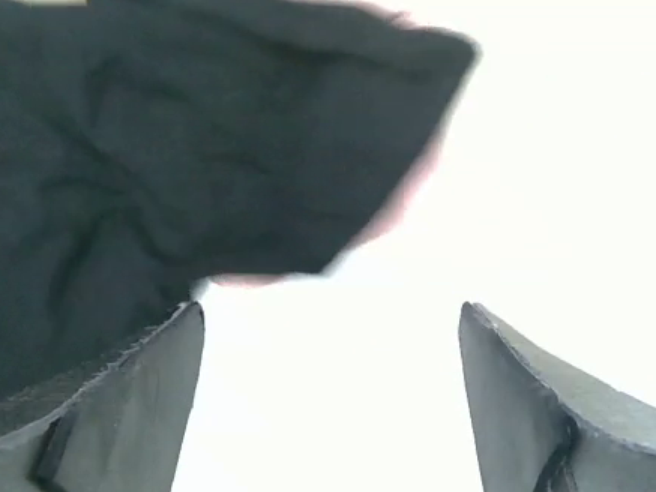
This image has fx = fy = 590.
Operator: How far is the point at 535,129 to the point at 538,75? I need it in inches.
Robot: 1.0 inches
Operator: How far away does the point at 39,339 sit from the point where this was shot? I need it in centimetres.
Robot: The point at 39,339 sits about 26.8 centimetres away.
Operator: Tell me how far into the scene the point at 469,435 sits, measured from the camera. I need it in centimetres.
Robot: Its depth is about 27.1 centimetres.
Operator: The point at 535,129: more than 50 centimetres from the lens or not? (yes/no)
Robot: no
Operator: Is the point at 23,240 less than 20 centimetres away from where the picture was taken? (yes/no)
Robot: no
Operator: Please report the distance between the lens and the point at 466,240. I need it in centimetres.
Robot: Roughly 26.9 centimetres.
